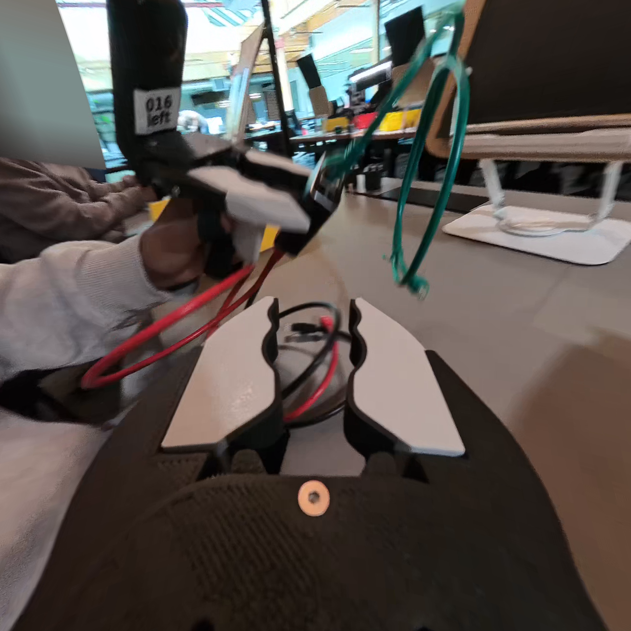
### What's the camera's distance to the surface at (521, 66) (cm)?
32.2 centimetres.

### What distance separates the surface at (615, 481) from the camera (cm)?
16.3 centimetres.

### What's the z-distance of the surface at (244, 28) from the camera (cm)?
486.5 centimetres.

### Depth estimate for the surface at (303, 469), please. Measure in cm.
19.5 centimetres.

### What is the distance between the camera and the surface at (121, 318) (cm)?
27.4 centimetres.

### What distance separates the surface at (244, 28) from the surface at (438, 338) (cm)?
716.0 centimetres.

